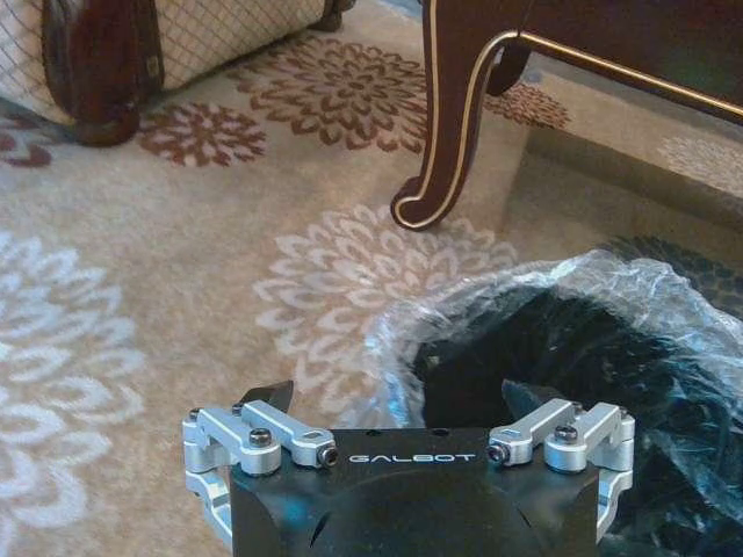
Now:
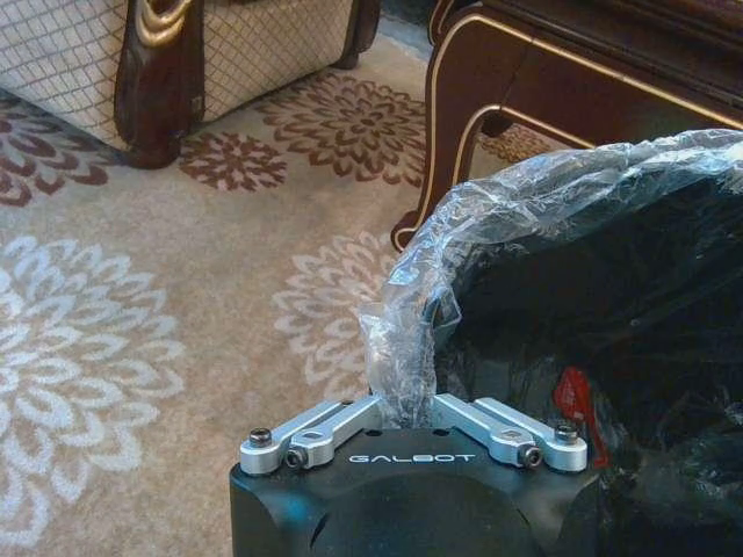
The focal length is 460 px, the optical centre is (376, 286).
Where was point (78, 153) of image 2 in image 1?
[15, 132]
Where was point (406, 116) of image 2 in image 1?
[399, 78]
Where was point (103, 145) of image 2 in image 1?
[44, 121]
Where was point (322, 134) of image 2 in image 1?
[305, 100]
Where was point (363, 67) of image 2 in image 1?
[348, 29]
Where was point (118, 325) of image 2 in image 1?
[60, 334]
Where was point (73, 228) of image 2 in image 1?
[7, 219]
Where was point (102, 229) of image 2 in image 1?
[43, 218]
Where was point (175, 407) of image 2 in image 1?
[132, 434]
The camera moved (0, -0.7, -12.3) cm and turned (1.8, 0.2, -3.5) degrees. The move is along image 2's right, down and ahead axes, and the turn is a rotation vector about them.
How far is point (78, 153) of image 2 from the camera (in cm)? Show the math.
Match in image 1: (15, 132)
Lens distortion: small
Without the rotation = (15, 132) rotated by (-1.8, -0.2, 3.5) degrees = (26, 126)
Disparity in x = 26 − 78 = -52 px
Pixels from centre = 26 − 376 = -350 px
Depth = (focal length × move right − pixels from centre × move ahead) / disparity = (460 × 0 − (-350) × (-12.3)) / (-52) = (0 − 4305) / (-52) = -4305 / (-52) = 82.8 cm
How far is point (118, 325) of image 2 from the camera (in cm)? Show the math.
Match in image 1: (60, 334)
Lens distortion: small
Without the rotation = (60, 334) rotated by (-1.8, -0.2, 3.5) degrees = (54, 329)
Disparity in x = 54 − 118 = -64 px
Pixels from centre = 54 − 376 = -322 px
Depth = (focal length × move right − pixels from centre × move ahead) / disparity = (460 × 0 − (-322) × (-12.3)) / (-64) = (0 − 3960.6) / (-64) = -3960.6 / (-64) = 61.9 cm
